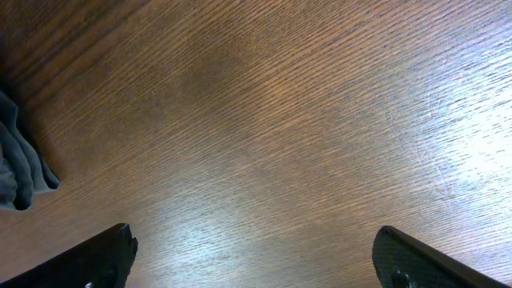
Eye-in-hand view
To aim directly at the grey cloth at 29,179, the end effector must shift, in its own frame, down.
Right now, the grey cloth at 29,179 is 23.6 cm from the gripper tips.
